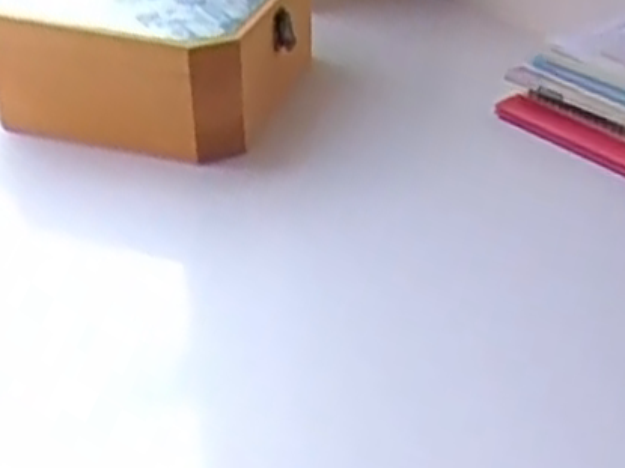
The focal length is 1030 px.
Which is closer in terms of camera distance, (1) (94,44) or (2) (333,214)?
(1) (94,44)

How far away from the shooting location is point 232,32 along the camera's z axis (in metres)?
0.866

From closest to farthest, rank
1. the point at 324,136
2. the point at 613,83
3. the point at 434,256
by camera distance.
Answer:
the point at 613,83, the point at 324,136, the point at 434,256

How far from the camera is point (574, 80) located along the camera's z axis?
94.8 centimetres

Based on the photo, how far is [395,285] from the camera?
1196 millimetres

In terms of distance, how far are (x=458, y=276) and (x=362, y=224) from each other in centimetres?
13.2

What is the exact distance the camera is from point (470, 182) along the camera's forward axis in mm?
1034

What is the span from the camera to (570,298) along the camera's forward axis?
113.7 centimetres

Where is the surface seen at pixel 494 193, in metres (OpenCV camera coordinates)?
(0.185, -0.042, 1.038)

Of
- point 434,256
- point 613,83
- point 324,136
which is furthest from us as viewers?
point 434,256

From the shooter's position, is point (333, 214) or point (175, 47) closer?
point (175, 47)

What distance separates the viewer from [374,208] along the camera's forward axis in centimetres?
110.1

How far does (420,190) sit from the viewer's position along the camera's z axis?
1.067m

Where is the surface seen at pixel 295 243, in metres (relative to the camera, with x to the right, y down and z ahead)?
(-0.018, 0.010, 1.163)

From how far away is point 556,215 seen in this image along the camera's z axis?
102.8 centimetres

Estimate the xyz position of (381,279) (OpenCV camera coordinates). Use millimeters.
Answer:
(80, 52, 1191)

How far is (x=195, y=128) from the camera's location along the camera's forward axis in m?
0.878

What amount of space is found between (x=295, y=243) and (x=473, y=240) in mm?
199

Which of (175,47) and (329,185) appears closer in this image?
(175,47)

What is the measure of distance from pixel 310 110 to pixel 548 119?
232 mm

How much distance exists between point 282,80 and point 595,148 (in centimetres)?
29.2

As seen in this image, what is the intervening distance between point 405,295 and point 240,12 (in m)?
0.443

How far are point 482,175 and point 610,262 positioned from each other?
175mm
